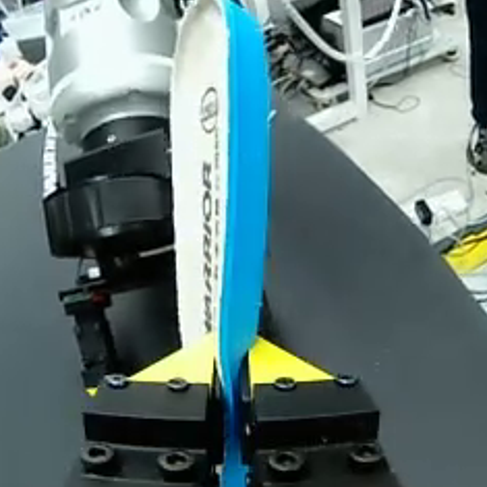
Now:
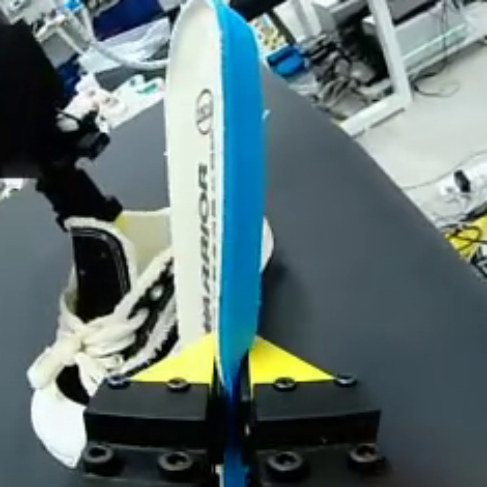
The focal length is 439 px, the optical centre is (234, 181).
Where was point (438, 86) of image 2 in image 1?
[395, 98]
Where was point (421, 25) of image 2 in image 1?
[388, 31]
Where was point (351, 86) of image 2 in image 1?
[301, 85]
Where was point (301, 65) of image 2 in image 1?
hidden
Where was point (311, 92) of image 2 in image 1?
hidden
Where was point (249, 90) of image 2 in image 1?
moved
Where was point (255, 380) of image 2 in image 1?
on the gripper
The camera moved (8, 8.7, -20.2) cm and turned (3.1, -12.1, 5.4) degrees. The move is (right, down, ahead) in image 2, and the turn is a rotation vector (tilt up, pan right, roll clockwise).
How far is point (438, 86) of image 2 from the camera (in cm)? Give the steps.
Match in image 1: (395, 98)
Lens distortion: too large to triangulate
Estimated depth ≈ 175.3 cm
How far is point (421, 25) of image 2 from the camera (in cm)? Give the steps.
Match in image 1: (388, 31)
Lens distortion: too large to triangulate
Estimated depth ≈ 166.6 cm
